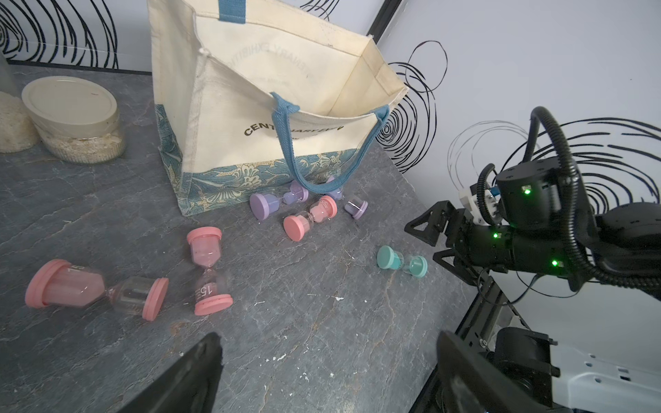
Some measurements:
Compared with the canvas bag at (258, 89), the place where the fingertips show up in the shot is lower.
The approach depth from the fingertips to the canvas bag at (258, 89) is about 18 cm.
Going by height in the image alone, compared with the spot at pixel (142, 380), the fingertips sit higher.
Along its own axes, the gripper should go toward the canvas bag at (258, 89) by 7 cm left and 8 cm up.
